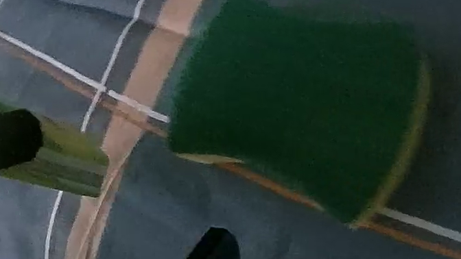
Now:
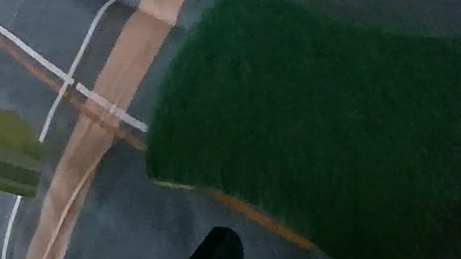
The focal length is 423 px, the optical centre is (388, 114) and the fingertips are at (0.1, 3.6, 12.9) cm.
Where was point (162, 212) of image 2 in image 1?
[184, 190]
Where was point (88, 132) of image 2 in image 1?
[120, 129]
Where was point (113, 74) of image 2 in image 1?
[139, 80]
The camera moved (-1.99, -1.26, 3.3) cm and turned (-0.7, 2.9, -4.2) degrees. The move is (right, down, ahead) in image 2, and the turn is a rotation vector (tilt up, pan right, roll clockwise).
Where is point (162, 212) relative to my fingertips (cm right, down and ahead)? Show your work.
In image 1: (184, 190)
Lens distortion: too large to triangulate
Estimated depth ≈ 14.0 cm
Right of the camera ≈ -8.5 cm
Down from the camera ≈ 3.7 cm
From the fingertips = (right, down, depth) - fingertips = (-8.5, 3.7, 14.0) - (0.1, 3.6, 12.9) = (-8.6, 0.1, 1.1) cm
If I closed now, would that point be between the fingertips? no
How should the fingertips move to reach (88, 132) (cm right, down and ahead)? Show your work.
In image 1: (120, 129)
Lens distortion: too large to triangulate
Estimated depth ≈ 15.0 cm
Right of the camera ≈ -13.0 cm
Down from the camera ≈ 0.8 cm
From the fingertips = (right, down, depth) - fingertips = (-13.0, 0.8, 15.0) - (0.1, 3.6, 12.9) = (-13.1, -2.8, 2.1) cm
If I closed now, would that point be between the fingertips? no
